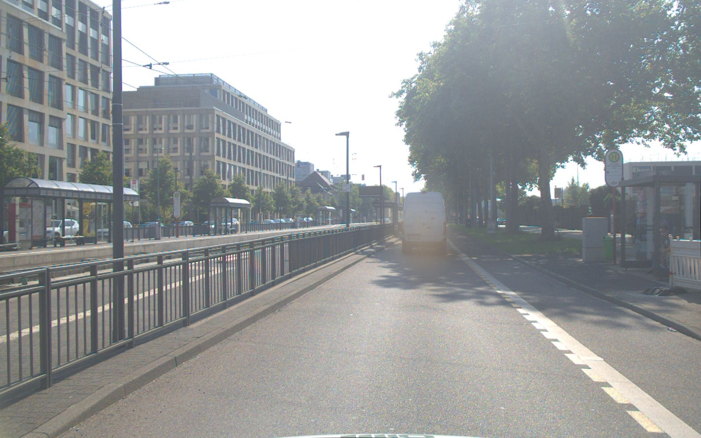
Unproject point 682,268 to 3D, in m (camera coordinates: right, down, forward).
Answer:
(6.65, 1.03, 12.02)

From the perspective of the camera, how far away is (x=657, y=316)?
9739 millimetres

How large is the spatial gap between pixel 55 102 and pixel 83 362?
60.5 m

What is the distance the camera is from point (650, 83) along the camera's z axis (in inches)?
1201

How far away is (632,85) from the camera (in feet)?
96.3

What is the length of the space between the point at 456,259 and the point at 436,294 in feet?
35.5

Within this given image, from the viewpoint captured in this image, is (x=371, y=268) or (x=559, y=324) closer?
(x=559, y=324)

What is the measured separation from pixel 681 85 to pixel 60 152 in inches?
2107

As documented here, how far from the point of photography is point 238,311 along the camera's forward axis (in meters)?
8.91

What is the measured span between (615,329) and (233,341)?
5.44m

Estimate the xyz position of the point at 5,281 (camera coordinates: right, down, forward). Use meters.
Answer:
(-2.60, 0.47, 4.37)

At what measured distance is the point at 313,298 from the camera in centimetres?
1114

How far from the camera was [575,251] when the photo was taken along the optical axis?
2502cm

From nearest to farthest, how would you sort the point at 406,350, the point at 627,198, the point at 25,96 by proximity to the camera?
the point at 406,350 < the point at 627,198 < the point at 25,96

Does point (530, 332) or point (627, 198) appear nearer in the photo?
point (530, 332)

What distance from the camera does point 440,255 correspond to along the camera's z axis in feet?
81.9

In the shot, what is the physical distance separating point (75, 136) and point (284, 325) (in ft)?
262

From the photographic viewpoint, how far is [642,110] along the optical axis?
35079mm

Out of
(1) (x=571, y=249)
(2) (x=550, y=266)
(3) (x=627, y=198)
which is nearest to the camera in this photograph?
(3) (x=627, y=198)

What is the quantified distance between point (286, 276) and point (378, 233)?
21853 mm

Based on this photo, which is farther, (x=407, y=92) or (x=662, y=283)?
(x=407, y=92)

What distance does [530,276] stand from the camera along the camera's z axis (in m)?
16.6

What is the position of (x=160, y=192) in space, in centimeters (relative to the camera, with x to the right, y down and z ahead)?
(-2121, -241, 6401)
